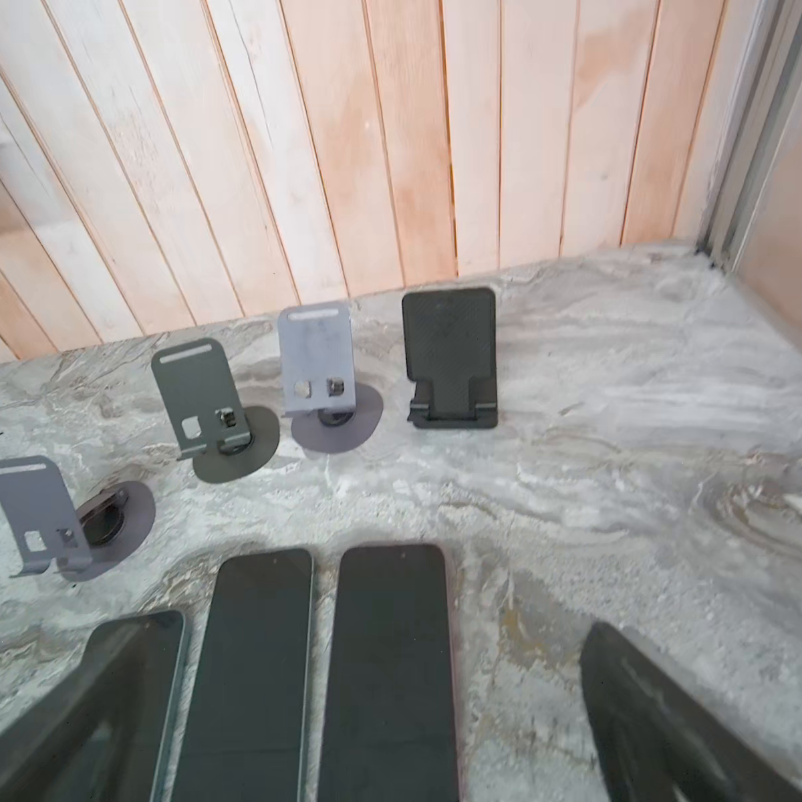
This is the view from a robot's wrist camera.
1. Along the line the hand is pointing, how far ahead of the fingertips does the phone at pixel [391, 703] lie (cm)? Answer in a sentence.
The fingertips would draw level with the phone at pixel [391, 703] after a forward move of 8.8 cm.
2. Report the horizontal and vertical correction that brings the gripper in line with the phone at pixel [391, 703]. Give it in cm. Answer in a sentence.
Along its own axes, the gripper should go toward the phone at pixel [391, 703] by 1.2 cm to the right and 16.4 cm down.
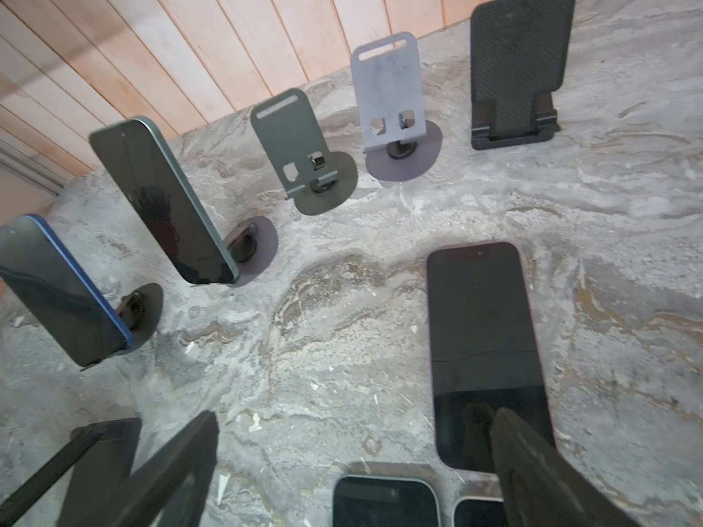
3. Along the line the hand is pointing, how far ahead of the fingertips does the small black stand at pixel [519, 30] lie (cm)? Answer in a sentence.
The fingertips would draw level with the small black stand at pixel [519, 30] after a forward move of 21.3 cm.
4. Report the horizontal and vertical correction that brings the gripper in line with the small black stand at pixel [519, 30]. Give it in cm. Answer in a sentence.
Along its own axes, the gripper should go toward the small black stand at pixel [519, 30] by 12.2 cm to the right and 13.4 cm up.
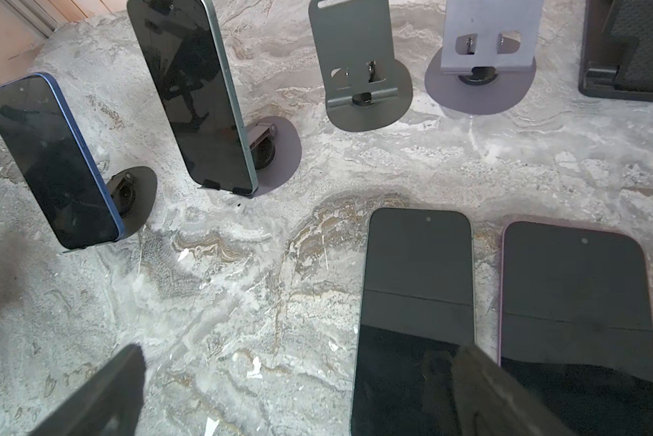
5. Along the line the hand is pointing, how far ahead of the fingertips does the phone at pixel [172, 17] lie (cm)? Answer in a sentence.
The fingertips would draw level with the phone at pixel [172, 17] after a forward move of 17.3 cm.
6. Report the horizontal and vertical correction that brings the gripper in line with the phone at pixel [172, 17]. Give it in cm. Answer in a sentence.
Along its own axes, the gripper should go toward the phone at pixel [172, 17] by 8.5 cm to the left and 7.5 cm up.
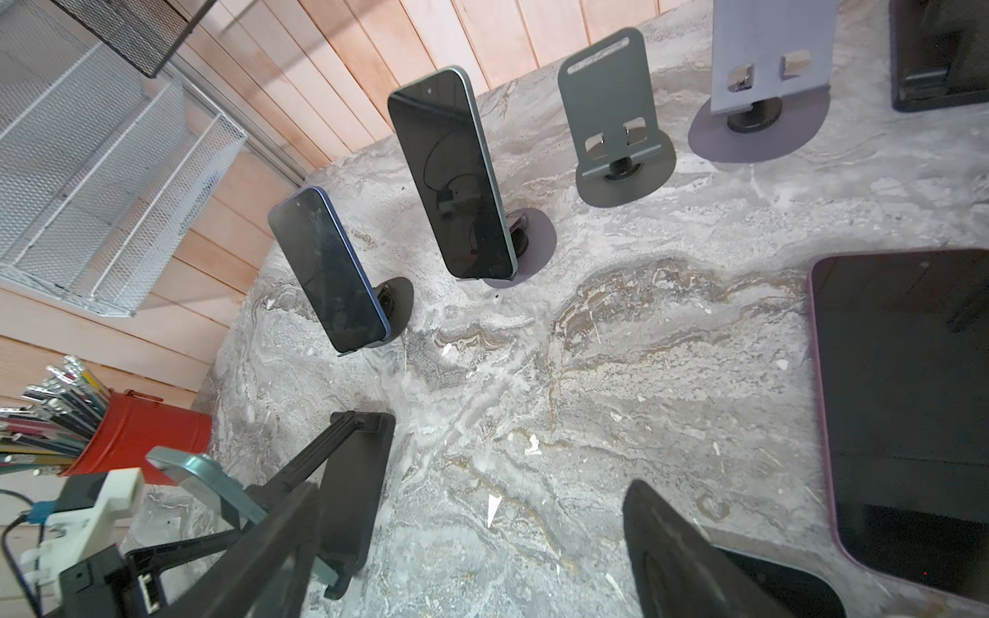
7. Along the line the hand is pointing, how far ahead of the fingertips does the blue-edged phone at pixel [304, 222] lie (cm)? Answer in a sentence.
The fingertips would draw level with the blue-edged phone at pixel [304, 222] after a forward move of 25.5 cm.
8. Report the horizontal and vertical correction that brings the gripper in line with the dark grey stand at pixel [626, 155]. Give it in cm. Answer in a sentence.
Along its own axes, the gripper should go toward the dark grey stand at pixel [626, 155] by 11.7 cm to the right and 6.5 cm up.
